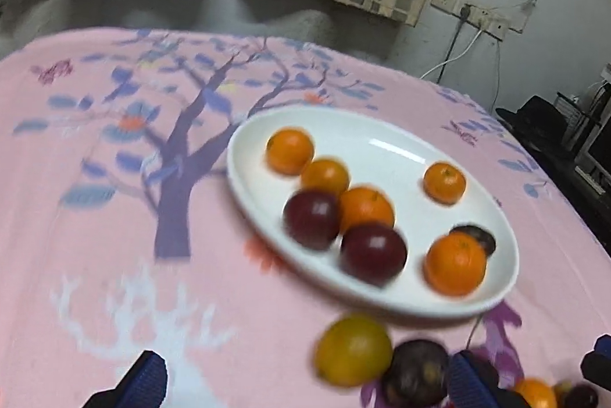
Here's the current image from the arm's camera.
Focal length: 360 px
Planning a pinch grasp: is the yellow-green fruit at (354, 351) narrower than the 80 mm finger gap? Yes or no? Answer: yes
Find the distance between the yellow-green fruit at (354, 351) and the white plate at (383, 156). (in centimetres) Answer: Roughly 25.1 cm in a straight line.
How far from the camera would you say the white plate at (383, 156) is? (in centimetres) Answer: About 36.2 cm.
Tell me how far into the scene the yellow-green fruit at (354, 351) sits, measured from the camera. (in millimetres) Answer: Approximately 171 mm.
